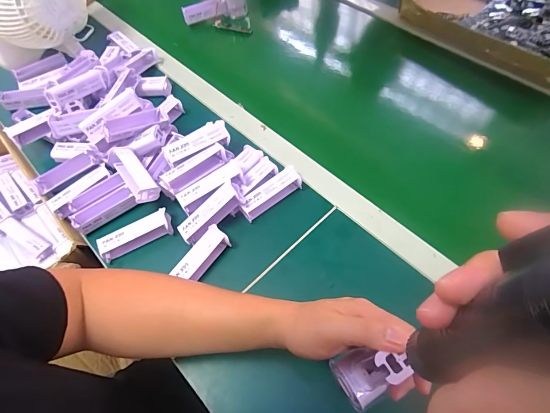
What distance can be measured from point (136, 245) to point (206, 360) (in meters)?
0.188

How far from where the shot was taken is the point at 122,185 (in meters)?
0.526

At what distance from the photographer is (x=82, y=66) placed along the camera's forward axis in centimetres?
63.6

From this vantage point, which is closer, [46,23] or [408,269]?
[408,269]

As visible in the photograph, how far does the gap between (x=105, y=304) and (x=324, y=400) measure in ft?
0.865

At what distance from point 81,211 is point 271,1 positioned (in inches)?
34.87

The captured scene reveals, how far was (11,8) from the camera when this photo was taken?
611 mm

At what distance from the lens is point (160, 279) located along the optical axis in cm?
38.4

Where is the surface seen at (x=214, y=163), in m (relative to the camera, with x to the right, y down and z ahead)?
(-0.092, -0.065, 0.527)

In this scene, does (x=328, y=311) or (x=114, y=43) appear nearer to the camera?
(x=328, y=311)

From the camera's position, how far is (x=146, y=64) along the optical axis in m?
0.706

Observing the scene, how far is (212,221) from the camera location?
0.489 meters

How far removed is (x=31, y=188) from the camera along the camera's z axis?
689 mm

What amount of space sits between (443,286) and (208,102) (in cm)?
59.9

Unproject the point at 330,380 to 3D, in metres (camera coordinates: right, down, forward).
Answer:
(0.064, 0.200, 0.400)

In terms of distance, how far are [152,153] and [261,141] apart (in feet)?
0.595

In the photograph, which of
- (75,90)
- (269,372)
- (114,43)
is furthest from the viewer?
(114,43)

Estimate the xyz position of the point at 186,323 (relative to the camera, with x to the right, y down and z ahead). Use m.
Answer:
(-0.090, 0.119, 0.355)

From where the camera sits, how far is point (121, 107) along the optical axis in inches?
21.80

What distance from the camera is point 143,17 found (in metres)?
1.589

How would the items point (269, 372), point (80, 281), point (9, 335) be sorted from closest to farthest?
point (9, 335), point (80, 281), point (269, 372)

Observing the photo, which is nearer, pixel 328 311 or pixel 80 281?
pixel 328 311

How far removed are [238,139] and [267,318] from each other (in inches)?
13.46
